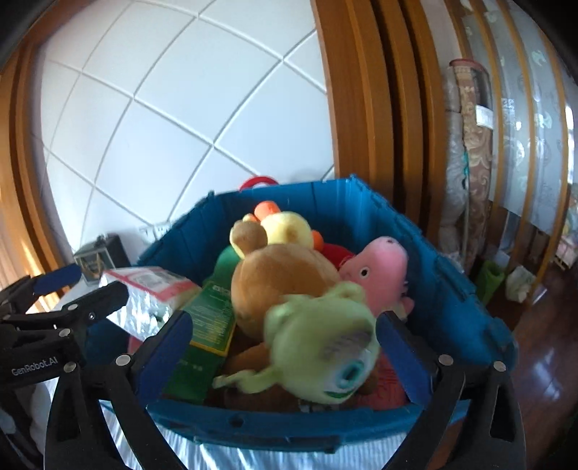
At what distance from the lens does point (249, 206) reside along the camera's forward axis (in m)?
0.60

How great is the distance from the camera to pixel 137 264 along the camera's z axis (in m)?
0.26

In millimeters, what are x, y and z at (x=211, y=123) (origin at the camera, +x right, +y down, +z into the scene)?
(-258, -435, 672)

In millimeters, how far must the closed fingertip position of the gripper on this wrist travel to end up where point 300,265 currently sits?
56

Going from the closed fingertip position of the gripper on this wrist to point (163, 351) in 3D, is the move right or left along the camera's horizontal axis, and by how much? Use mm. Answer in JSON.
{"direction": "left", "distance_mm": 52}

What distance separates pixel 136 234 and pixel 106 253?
0.17 m

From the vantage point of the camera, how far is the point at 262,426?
9.4 centimetres

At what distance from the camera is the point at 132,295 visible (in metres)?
0.16

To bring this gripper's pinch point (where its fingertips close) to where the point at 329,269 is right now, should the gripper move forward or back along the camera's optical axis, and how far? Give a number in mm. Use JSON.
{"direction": "forward", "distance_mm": 69}

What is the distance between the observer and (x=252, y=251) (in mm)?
193

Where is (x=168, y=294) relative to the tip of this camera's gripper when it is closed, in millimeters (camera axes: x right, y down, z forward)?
(-106, 7, 51)

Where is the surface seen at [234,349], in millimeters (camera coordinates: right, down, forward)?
(-41, 83, 164)

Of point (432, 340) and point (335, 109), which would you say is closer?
point (432, 340)

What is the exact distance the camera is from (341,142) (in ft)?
2.17

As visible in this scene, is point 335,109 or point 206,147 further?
point 206,147

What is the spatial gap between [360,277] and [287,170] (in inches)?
25.53

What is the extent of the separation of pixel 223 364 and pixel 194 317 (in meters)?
0.05

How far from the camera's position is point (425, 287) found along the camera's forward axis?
0.21 meters

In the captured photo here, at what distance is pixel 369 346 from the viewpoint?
0.12m

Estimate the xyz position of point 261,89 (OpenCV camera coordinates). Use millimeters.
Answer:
(-82, -548, 638)

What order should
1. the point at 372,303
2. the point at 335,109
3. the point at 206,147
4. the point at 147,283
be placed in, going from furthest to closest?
the point at 206,147 → the point at 335,109 → the point at 372,303 → the point at 147,283

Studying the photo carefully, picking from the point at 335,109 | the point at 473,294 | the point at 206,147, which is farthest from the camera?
the point at 206,147

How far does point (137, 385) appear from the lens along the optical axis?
5.2cm

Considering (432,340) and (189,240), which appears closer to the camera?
(432,340)

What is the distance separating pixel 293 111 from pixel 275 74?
6.28 inches

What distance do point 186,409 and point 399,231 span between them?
30.6cm

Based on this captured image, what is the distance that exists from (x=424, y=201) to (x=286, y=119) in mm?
631
